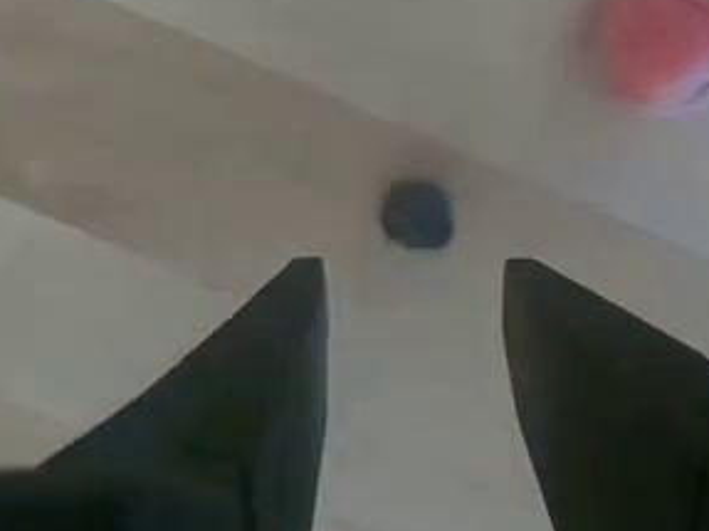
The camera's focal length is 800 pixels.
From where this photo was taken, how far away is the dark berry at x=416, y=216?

17.0 centimetres

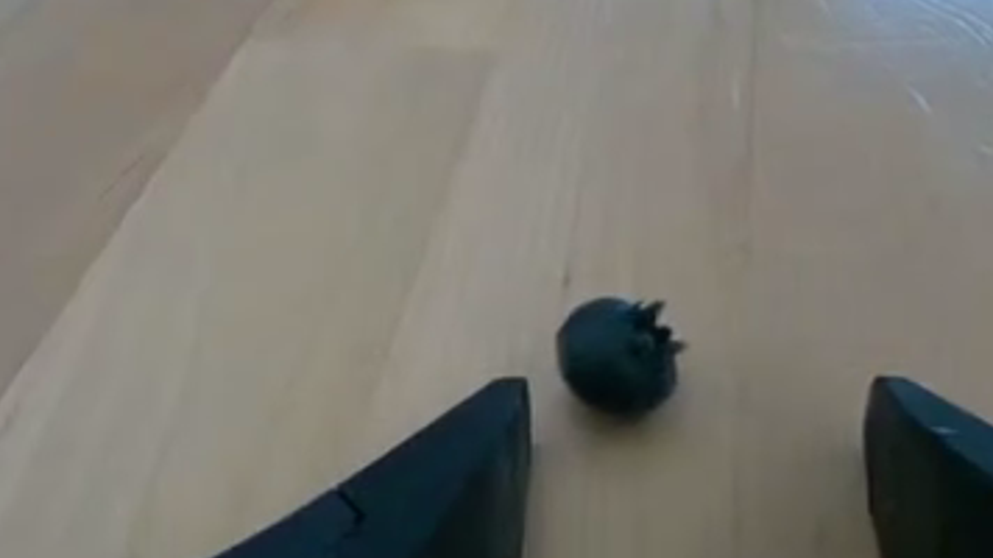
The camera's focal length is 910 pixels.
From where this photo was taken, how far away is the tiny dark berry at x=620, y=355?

10.8 centimetres

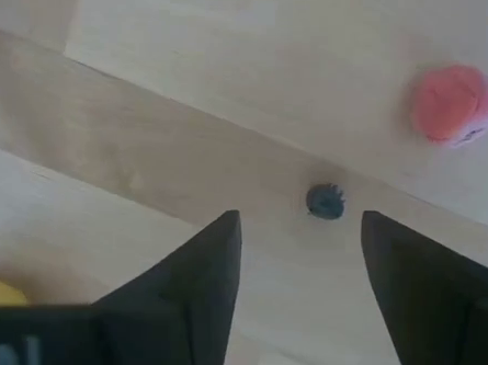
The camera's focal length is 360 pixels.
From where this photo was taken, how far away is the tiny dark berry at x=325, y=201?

15.1 centimetres

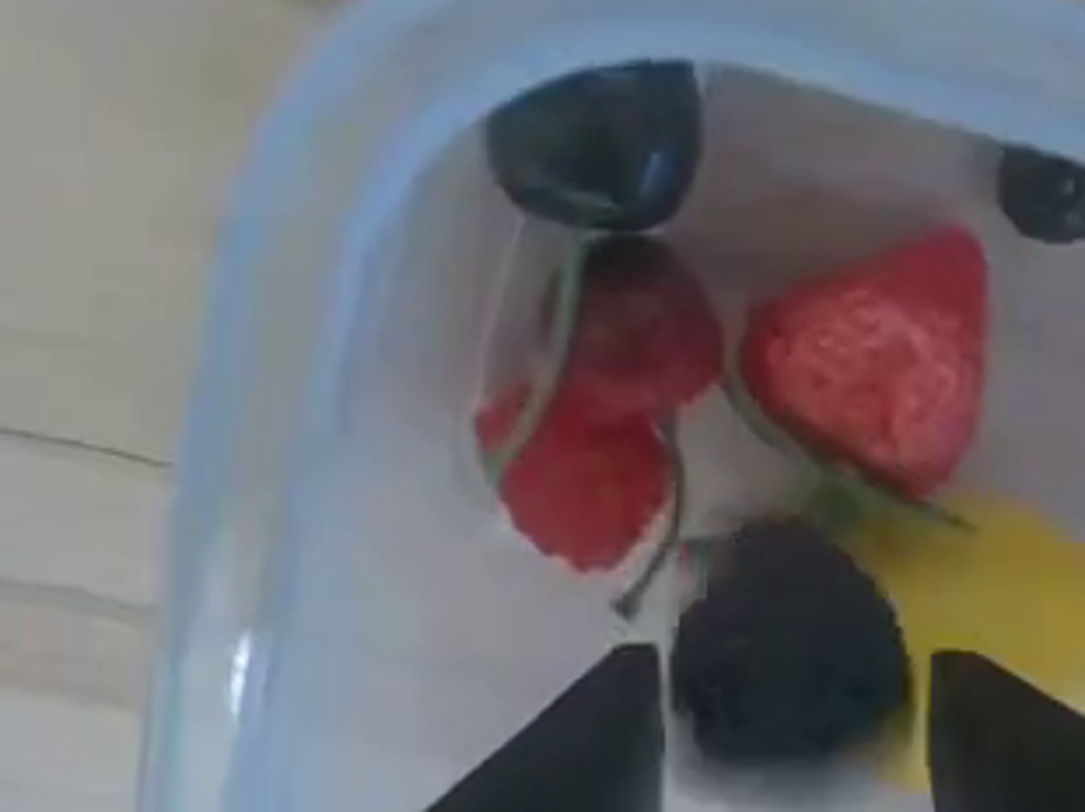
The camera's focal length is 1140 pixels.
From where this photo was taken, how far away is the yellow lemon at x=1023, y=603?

15.8 centimetres

